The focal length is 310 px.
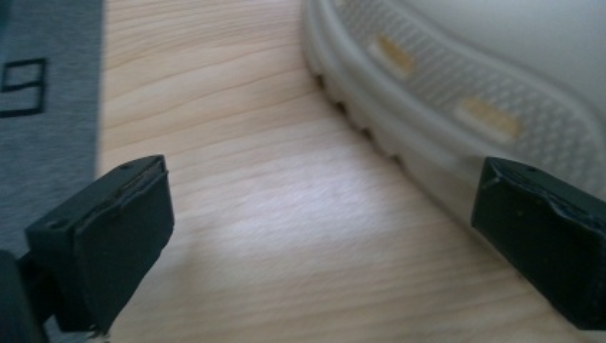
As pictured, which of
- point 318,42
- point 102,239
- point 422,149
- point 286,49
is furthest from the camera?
point 286,49

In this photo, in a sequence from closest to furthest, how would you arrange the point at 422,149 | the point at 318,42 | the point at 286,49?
1. the point at 422,149
2. the point at 318,42
3. the point at 286,49

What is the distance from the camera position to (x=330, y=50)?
4.79 inches

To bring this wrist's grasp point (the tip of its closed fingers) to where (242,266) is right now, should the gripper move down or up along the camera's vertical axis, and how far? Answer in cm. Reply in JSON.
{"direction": "down", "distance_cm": 3.8}

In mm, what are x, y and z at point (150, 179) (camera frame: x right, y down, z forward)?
(-39, 2, 79)

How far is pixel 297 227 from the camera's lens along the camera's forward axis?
11.6 centimetres

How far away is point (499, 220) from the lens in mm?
78

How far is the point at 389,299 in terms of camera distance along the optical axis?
0.109 meters

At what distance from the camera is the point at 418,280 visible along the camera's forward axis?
113 mm

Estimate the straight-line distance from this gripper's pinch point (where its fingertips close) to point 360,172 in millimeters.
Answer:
28

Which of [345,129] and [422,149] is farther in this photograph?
[345,129]

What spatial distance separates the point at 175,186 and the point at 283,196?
0.041 meters

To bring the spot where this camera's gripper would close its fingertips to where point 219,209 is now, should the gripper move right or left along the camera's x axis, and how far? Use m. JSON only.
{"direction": "left", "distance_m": 0.036}

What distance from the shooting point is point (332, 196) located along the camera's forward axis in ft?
0.402

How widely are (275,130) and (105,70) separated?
3.15 inches

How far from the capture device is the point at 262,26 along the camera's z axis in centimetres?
15.5

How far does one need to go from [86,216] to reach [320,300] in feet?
0.251

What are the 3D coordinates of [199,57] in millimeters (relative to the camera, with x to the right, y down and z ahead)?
(-48, -53, 143)

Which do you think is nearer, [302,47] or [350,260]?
[350,260]

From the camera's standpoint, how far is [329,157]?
129 millimetres

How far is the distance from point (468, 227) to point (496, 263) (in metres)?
0.017

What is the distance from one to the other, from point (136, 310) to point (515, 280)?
135 millimetres

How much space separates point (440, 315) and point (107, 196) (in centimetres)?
11.0

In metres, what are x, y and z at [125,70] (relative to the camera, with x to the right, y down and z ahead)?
(-0.079, -0.045, 0.136)

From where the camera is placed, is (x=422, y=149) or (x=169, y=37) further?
(x=169, y=37)

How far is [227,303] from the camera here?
103 millimetres

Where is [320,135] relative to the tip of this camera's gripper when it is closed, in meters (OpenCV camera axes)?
(0.003, -0.011, 0.025)
